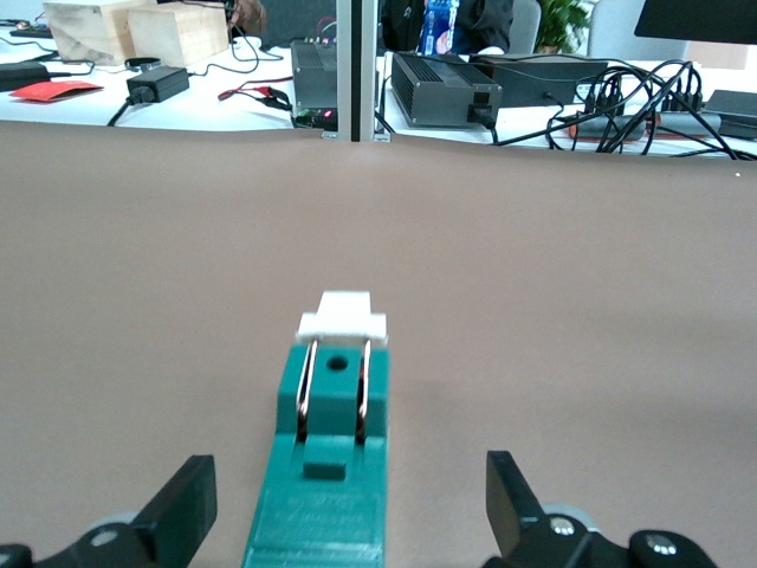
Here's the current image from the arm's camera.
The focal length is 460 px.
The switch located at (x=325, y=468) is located 1.5 cm from the end effector's fingertips.
